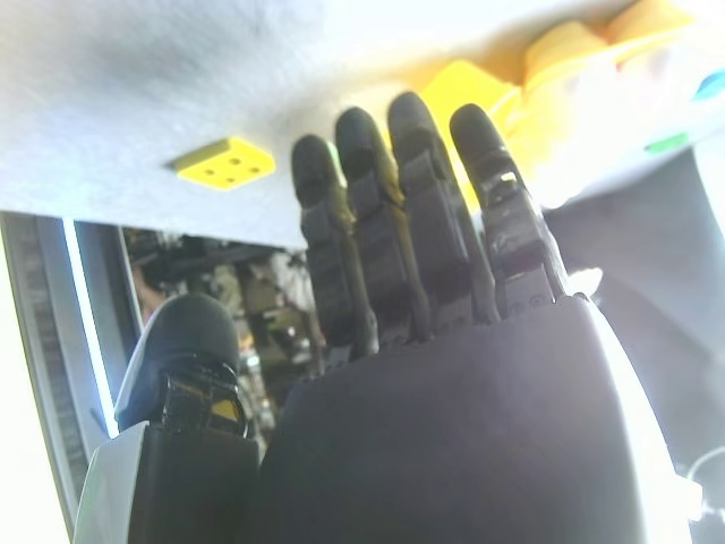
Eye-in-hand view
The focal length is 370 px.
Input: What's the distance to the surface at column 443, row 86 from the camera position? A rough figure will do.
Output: about 7 inches
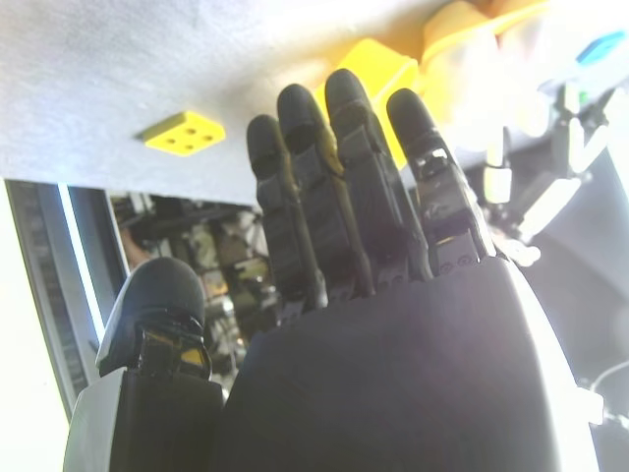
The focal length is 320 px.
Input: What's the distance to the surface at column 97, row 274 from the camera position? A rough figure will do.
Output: about 15 inches
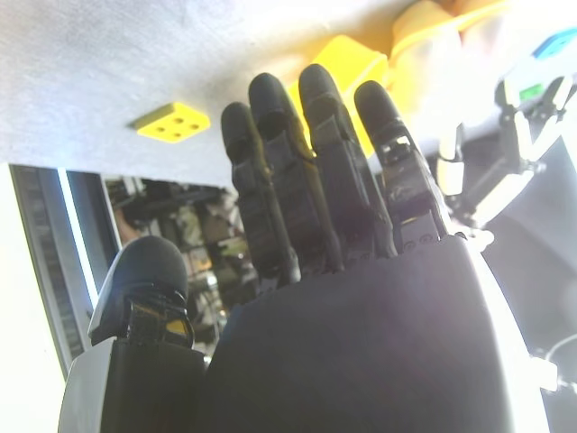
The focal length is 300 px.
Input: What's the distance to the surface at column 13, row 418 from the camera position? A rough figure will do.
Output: about 12 inches
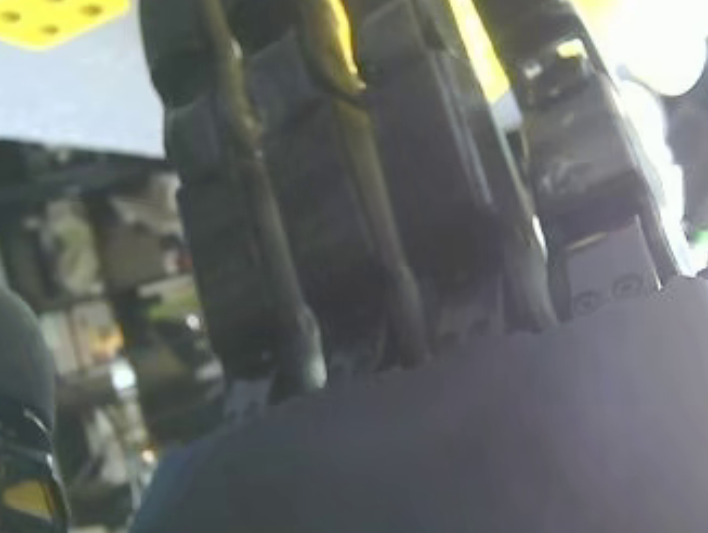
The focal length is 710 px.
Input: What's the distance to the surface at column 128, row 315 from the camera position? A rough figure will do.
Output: about 39 inches
